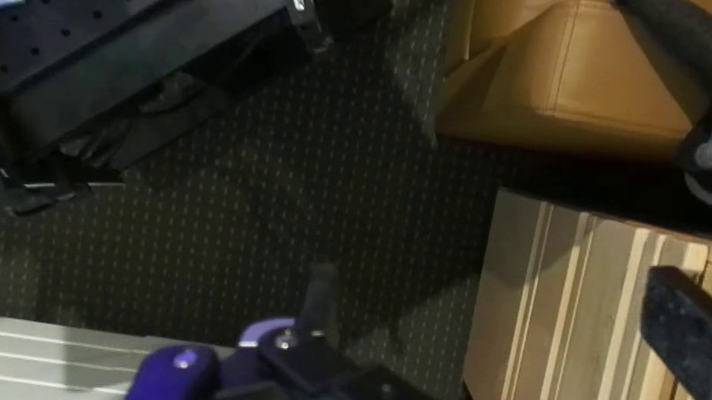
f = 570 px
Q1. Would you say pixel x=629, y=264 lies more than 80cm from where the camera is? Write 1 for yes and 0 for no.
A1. 0

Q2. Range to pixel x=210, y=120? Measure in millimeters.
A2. 1180mm

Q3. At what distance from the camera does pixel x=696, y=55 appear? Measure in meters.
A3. 0.44m

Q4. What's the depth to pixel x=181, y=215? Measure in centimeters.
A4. 120cm

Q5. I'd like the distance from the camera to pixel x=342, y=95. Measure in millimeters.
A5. 1176mm

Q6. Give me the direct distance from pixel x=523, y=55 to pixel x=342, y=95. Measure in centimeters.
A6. 68cm

